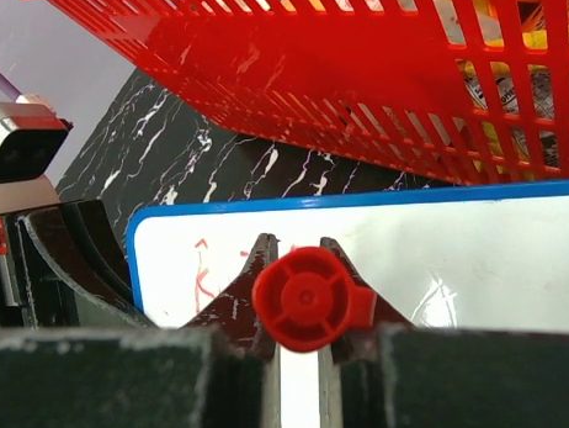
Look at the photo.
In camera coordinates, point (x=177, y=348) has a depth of 1.6 inches.
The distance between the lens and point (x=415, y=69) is 8.6 inches.
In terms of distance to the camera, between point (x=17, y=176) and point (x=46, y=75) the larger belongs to point (x=46, y=75).
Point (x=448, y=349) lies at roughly 1.5 inches from the camera.
